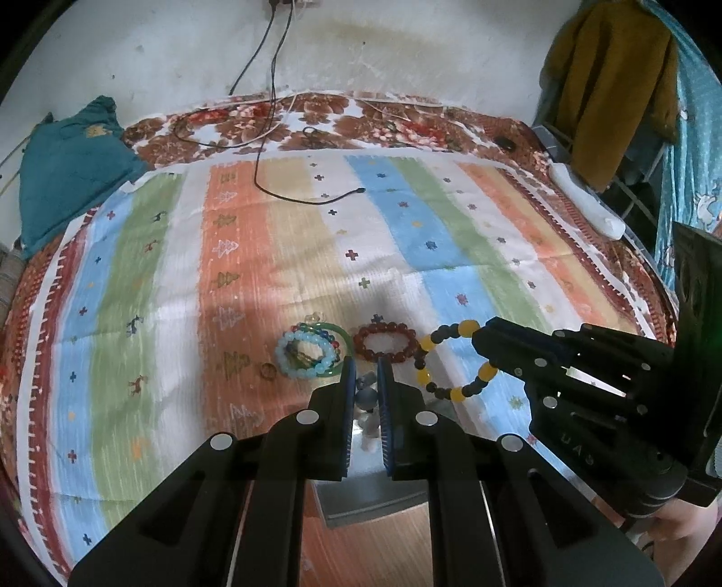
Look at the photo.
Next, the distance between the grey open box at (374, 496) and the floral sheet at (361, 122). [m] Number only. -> 0.886
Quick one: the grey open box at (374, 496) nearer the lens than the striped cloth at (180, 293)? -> yep
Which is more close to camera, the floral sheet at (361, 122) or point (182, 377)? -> point (182, 377)
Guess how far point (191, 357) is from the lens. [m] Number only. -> 0.275
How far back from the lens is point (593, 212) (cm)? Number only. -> 70.9
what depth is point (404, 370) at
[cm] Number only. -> 32.3
